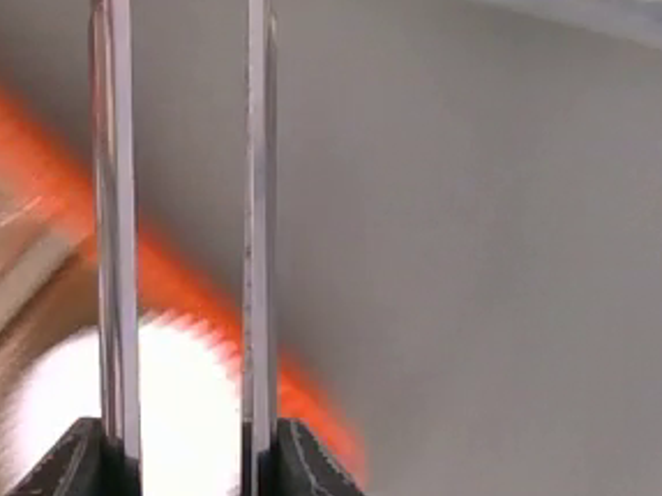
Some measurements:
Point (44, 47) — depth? 274 millimeters
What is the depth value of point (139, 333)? 258 millimeters
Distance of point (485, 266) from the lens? 303 millimeters
